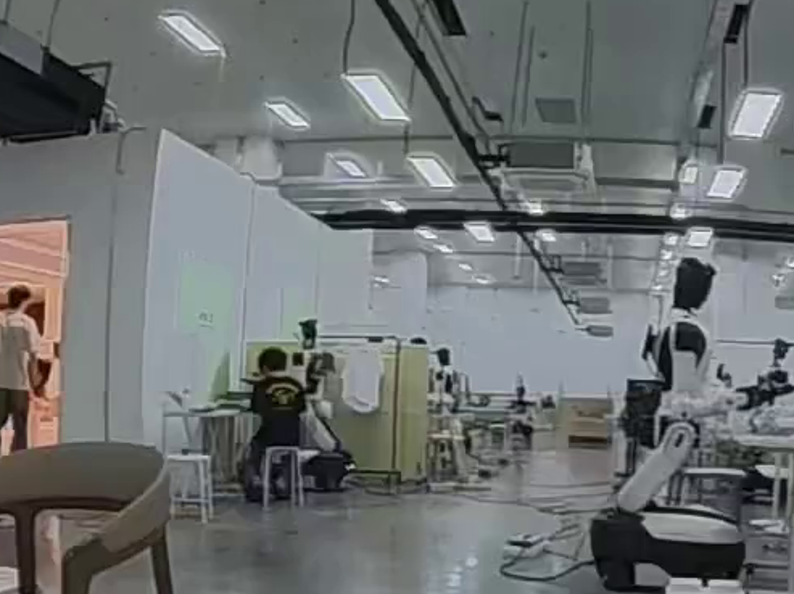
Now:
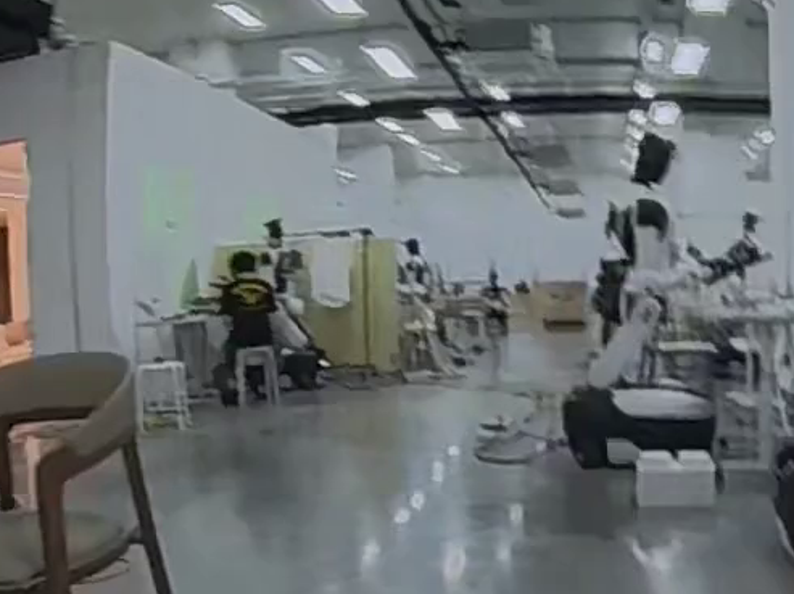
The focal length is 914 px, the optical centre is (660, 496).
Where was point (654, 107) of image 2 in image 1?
[689, 230]
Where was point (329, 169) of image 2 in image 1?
[365, 273]
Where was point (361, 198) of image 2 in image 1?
[394, 304]
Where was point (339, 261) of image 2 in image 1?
[370, 366]
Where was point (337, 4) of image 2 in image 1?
[384, 110]
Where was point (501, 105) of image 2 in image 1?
[537, 221]
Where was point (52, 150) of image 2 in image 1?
[94, 232]
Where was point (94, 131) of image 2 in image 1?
[137, 216]
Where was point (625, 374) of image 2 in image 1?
[655, 496]
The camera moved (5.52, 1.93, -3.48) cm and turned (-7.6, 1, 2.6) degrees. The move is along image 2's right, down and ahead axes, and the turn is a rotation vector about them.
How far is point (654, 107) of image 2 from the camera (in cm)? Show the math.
Match in image 1: (689, 230)
Lens distortion: too large to triangulate
Estimated depth: about 718.2 cm
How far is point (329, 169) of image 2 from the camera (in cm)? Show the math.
Match in image 1: (365, 273)
Lens distortion: too large to triangulate
Estimated depth: about 715.0 cm
